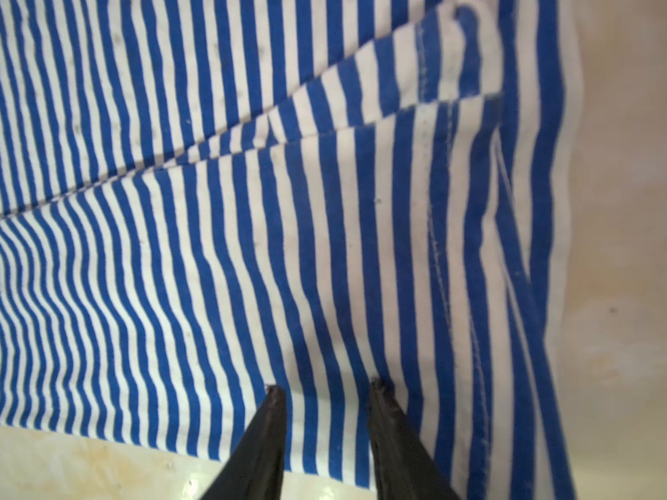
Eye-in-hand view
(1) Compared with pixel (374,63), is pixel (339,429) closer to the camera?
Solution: no
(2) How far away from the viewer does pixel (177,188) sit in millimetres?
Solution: 101 millimetres
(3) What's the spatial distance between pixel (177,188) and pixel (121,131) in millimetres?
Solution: 31 millimetres
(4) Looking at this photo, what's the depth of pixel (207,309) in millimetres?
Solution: 111 millimetres
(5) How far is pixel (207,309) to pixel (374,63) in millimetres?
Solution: 100 millimetres
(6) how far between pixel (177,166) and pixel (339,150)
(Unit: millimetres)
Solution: 60 millimetres
